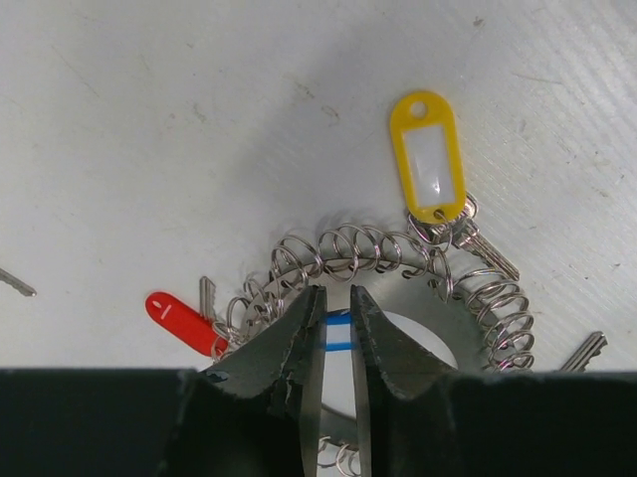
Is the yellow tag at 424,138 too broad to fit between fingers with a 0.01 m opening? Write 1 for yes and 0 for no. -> 1
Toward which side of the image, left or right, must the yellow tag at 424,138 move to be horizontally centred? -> left
